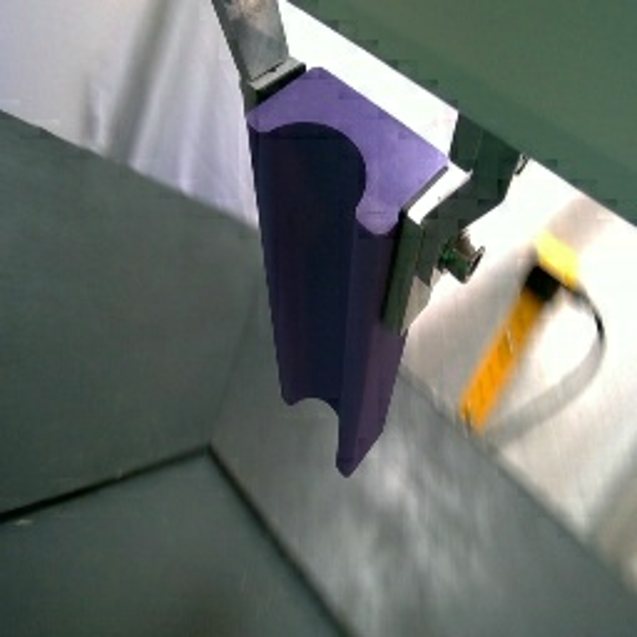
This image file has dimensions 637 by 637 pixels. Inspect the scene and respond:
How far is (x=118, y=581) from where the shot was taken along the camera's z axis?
0.263 meters

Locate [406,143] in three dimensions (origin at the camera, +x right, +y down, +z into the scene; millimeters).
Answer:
(32, -44, 129)

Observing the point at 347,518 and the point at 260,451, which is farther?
the point at 260,451

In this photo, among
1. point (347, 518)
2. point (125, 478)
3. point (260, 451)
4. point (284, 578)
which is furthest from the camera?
point (260, 451)

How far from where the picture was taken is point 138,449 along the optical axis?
33.4 cm

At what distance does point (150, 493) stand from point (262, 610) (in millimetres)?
119

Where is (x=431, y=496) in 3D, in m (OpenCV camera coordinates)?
(0.120, 0.132, 0.388)

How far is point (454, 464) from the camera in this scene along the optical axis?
404 millimetres

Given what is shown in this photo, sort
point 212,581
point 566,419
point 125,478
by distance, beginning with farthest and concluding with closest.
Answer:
point 566,419
point 125,478
point 212,581

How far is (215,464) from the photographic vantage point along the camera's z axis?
0.406 metres

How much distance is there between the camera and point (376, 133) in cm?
13.2

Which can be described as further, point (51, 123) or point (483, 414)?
point (51, 123)

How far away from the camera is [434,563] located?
359 millimetres

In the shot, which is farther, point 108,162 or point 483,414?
point 483,414

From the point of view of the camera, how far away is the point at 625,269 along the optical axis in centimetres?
44.9

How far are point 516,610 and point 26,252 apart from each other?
452mm

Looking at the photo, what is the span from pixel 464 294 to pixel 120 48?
2.473 ft

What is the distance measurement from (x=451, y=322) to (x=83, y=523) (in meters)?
0.448

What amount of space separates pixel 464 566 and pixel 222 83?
69.6 centimetres

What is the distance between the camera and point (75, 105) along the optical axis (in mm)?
773

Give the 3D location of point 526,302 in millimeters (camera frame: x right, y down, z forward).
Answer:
(247, -16, 445)

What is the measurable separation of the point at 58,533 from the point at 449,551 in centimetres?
32.3

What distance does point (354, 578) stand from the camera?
13.83 inches
